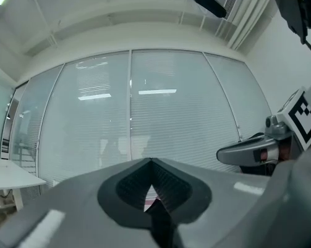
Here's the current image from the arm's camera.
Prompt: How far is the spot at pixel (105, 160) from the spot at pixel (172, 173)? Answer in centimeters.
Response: 76.7

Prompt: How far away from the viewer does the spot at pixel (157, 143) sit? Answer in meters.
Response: 0.751

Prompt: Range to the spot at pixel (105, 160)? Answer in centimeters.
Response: 67.4

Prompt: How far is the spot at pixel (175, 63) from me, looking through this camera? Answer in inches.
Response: 38.6

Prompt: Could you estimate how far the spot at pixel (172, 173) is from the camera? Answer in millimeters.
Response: 79

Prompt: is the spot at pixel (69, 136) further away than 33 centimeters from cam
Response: yes

